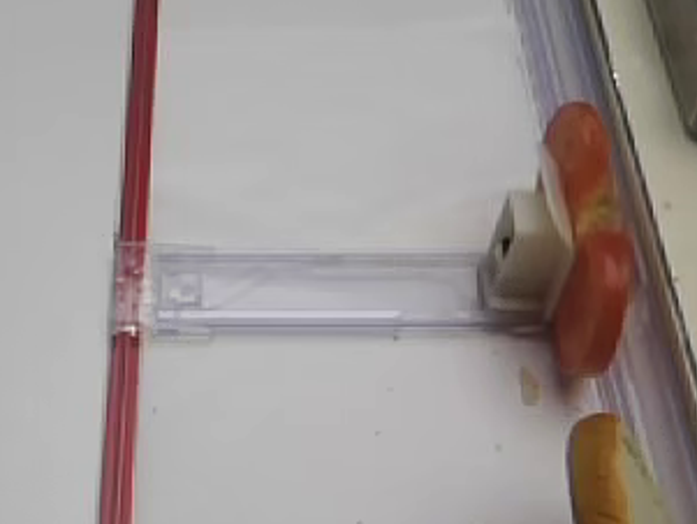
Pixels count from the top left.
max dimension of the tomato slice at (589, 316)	0.05 metres
